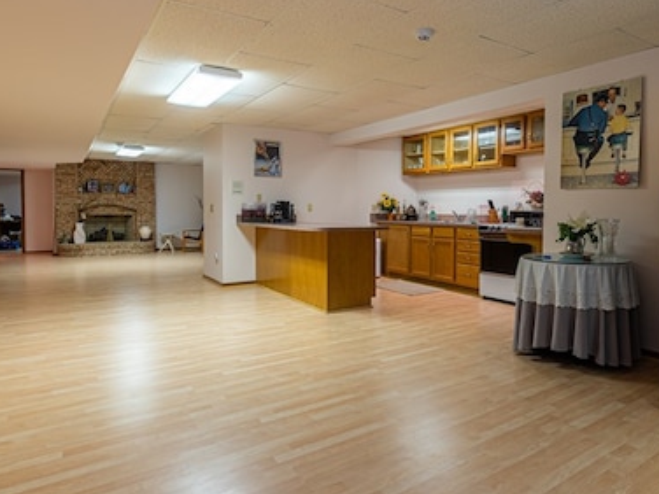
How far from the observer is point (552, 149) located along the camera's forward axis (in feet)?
13.6

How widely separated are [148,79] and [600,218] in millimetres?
4313

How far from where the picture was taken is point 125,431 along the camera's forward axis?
8.34ft

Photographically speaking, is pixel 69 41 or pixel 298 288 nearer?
pixel 69 41

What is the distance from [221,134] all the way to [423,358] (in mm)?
4630

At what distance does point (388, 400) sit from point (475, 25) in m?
2.54

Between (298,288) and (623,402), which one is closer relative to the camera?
(623,402)

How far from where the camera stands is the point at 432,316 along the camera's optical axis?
4858 millimetres

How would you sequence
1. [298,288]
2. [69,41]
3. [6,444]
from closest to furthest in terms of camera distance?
1. [6,444]
2. [69,41]
3. [298,288]

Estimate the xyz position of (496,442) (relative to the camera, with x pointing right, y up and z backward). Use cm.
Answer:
(83, -96, -226)

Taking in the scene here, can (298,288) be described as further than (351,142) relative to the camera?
No

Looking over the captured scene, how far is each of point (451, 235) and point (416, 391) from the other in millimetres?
3587

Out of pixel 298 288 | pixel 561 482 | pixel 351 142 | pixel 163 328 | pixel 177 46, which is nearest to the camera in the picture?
pixel 561 482

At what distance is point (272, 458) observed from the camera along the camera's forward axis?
2.22m

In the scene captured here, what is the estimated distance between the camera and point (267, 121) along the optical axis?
6.60m

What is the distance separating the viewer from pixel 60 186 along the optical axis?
1209cm

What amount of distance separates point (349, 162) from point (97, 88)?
4258 millimetres

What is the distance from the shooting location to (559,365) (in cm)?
331

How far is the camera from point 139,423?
2636 millimetres

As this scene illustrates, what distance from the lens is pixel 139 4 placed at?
2.48 meters

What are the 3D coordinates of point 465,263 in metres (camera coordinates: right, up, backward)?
(1.81, -0.21, -5.95)

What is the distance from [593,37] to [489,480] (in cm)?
308

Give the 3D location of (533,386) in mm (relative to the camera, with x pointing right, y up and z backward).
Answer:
(1334, -896, -2925)
